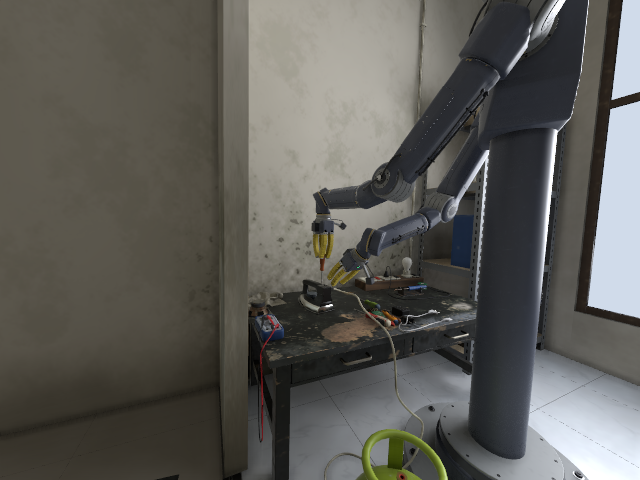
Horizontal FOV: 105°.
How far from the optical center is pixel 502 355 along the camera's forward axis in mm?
699

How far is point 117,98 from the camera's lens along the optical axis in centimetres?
94.9

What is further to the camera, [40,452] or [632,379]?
[632,379]

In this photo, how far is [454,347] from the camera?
142.1 cm

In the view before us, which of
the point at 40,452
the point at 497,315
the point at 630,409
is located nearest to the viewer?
the point at 497,315

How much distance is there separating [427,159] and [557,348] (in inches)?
70.42

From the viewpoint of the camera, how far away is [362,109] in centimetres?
138.4

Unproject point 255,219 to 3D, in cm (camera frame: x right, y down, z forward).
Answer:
(-31.4, -10.0, 119.7)

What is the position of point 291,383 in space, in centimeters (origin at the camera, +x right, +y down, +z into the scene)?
(-8.7, 43.6, 74.7)

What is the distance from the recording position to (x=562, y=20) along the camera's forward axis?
546 millimetres

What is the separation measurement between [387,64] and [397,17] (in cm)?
27.9

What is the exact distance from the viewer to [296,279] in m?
1.309

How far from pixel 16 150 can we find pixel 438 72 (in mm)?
2103

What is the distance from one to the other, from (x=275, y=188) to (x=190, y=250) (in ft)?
1.588

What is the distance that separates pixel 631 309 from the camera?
4.332 ft

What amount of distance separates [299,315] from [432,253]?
1.137 meters

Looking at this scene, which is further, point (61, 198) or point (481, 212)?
point (481, 212)

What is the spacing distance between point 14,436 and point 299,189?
145.0cm

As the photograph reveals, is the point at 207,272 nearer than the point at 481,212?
Yes

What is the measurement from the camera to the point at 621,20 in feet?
4.411

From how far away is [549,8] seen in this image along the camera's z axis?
1.535 ft

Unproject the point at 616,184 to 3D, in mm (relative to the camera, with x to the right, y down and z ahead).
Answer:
(1646, -308, 1366)

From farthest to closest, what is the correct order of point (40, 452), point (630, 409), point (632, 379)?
point (632, 379)
point (630, 409)
point (40, 452)
